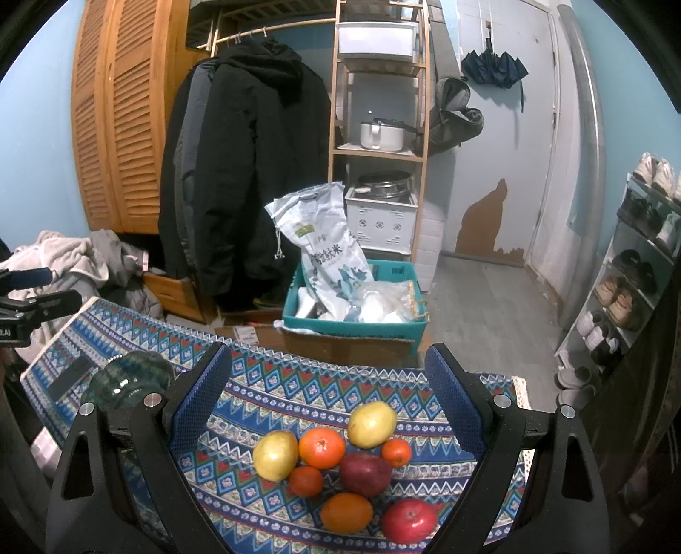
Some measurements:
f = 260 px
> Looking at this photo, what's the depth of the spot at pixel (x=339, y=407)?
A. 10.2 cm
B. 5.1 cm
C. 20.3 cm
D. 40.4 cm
D
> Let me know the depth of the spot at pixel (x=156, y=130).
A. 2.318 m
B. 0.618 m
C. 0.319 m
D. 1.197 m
B
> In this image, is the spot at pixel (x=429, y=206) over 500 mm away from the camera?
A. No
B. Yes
B
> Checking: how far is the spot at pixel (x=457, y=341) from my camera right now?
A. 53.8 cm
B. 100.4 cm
B
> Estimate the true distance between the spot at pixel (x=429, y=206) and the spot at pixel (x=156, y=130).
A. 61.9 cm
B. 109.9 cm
B
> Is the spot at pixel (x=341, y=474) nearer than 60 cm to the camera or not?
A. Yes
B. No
A
